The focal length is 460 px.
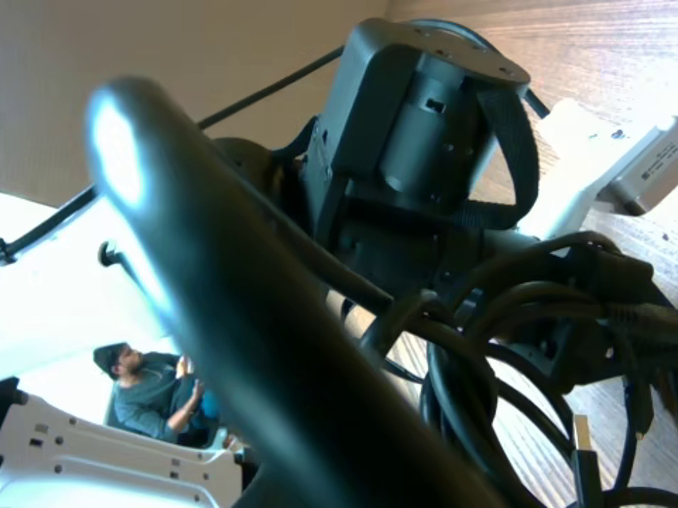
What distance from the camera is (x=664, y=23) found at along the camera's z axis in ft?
0.999

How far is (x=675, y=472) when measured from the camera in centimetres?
24.1

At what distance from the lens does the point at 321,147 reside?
19.2 cm

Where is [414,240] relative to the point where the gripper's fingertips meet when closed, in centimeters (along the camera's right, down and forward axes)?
(3.4, -4.1, 10.7)

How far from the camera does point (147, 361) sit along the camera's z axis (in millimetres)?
2579

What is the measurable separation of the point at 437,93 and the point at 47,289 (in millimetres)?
170

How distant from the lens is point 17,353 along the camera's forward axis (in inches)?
7.93

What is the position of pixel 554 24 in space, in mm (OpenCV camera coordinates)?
(188, -200, 397)

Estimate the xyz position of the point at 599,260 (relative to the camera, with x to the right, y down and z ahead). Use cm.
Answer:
(10.5, 0.3, 18.5)

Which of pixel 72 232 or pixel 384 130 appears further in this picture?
pixel 72 232

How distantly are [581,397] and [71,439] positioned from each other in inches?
13.64

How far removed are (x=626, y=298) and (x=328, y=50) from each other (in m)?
0.707

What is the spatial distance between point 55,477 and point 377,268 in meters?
0.264

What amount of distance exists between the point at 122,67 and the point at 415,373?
0.657 metres

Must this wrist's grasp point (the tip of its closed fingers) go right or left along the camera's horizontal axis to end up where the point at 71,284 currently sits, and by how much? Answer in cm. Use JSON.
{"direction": "left", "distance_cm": 10.7}

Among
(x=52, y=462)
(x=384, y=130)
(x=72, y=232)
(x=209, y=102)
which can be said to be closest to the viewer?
(x=384, y=130)

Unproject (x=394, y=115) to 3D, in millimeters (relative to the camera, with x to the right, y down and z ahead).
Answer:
(20, -51, 168)

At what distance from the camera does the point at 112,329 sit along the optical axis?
0.644 feet

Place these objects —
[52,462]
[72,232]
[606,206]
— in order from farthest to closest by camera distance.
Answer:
[52,462] → [606,206] → [72,232]

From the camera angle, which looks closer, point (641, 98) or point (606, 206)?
point (606, 206)

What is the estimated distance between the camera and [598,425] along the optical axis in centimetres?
28.4

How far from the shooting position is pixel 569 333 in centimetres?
18.5

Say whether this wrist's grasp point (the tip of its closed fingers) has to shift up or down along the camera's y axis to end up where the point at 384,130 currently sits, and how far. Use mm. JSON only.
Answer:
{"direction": "up", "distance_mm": 81}

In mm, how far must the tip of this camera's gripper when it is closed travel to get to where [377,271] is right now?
111

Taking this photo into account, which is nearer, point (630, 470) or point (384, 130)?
point (384, 130)

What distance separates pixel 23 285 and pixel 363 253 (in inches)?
5.53

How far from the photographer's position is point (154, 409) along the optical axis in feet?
8.246
